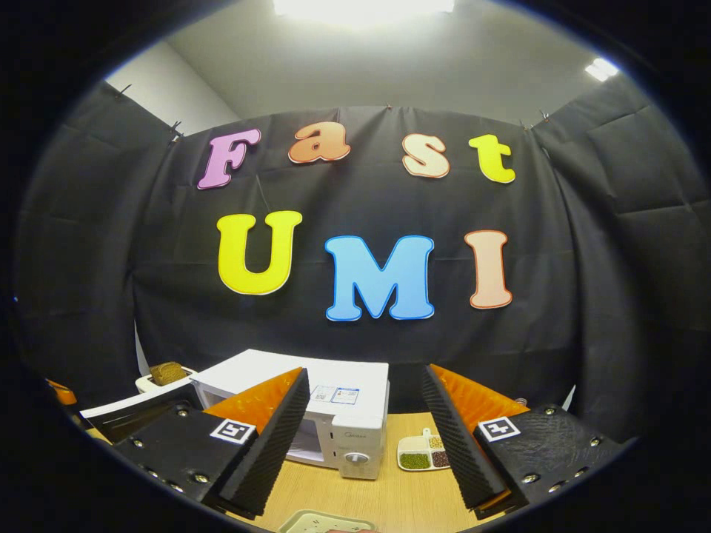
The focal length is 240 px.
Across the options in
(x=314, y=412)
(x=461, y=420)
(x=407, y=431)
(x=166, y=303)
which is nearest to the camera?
(x=461, y=420)

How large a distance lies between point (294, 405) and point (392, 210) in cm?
71.9

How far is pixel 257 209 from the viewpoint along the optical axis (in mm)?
763

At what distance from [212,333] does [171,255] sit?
37.7cm

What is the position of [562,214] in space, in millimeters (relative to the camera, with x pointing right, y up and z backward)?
(790, 236, -625)

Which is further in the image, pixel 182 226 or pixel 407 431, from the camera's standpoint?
pixel 182 226

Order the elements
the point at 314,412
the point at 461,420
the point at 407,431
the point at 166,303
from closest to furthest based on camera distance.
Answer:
the point at 461,420
the point at 314,412
the point at 407,431
the point at 166,303

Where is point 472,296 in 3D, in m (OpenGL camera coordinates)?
(0.374, -0.108, -0.688)

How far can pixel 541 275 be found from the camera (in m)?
0.642

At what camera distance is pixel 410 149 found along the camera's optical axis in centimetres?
76.7

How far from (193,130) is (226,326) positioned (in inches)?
49.20

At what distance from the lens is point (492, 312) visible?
67.2cm

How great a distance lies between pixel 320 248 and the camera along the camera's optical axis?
2.441 ft

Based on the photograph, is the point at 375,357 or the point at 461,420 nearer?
the point at 461,420

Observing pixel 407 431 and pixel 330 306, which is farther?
pixel 330 306

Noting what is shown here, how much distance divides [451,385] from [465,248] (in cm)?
68.7

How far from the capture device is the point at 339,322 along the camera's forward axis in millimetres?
717

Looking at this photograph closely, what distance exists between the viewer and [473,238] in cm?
70.5

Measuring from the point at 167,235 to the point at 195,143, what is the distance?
1.719 feet

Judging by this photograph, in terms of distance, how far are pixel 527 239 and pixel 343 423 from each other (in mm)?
840

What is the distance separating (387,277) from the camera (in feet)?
2.364

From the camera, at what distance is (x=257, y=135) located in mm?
787

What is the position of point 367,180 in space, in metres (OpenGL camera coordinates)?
(0.040, 0.332, -0.759)
